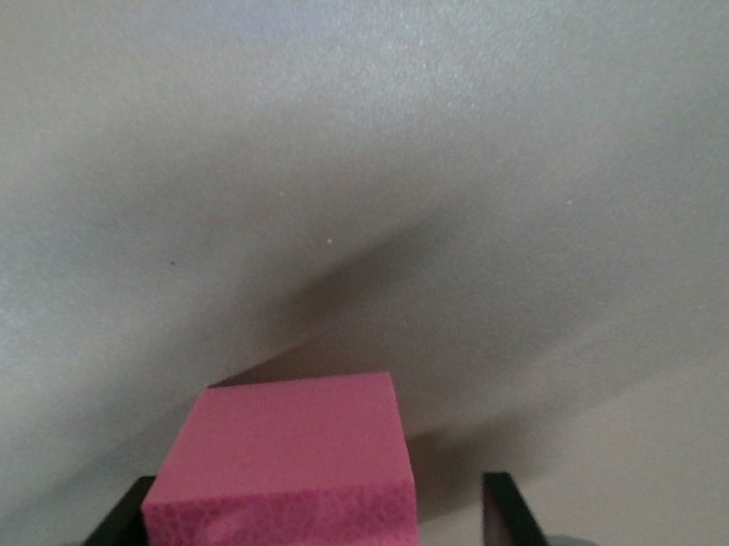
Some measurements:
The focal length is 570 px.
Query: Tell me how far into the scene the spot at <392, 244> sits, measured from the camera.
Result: 0.169 m from the camera.
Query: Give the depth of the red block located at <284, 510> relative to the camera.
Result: About 0.120 m.
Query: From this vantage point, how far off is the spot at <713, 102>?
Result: Around 0.162 m.
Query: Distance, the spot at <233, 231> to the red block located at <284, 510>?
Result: Straight line: 0.081 m.
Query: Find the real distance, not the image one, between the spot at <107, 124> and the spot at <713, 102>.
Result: approx 0.173 m
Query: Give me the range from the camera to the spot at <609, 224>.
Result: Roughly 0.170 m.
